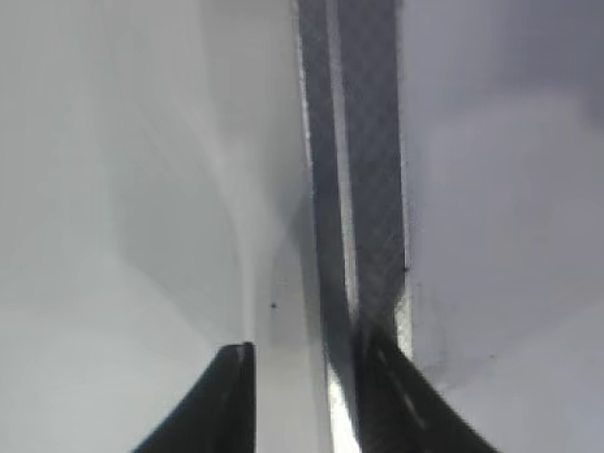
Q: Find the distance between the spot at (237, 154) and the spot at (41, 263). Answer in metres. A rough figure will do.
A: 0.04 m.
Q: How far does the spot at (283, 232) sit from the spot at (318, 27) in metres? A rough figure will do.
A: 0.04 m.
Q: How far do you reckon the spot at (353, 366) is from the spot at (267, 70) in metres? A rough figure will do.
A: 0.06 m.
